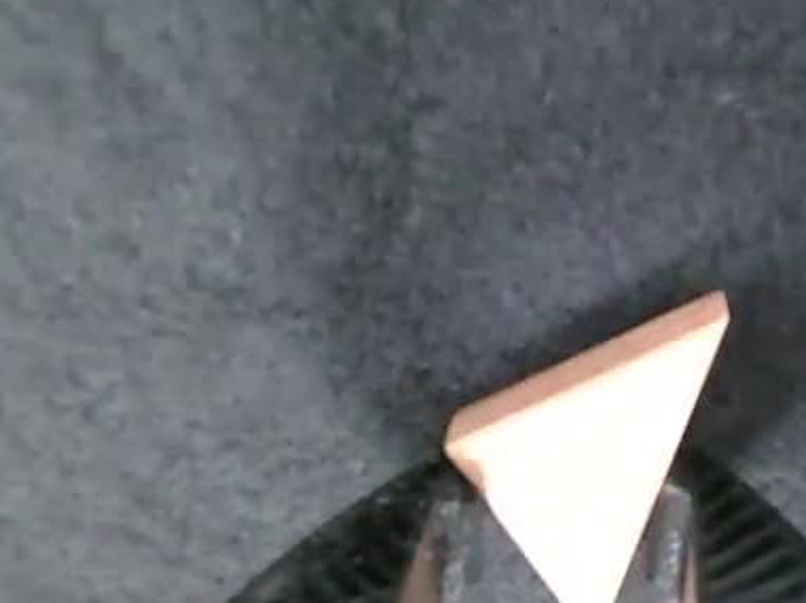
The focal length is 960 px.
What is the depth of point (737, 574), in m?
0.101
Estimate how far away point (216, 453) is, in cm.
11.7
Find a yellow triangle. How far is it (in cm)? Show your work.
Location: (565, 451)
Edges: (486, 397), (664, 471)
Apparent size = √((664 - 486)² + (471 - 397)²) = 193 px
True size ≈ 2.2 cm
Depth = focal length · true size / apparent size = 960 · 2.2 / 193 = 10.9 cm
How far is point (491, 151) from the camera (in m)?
0.096
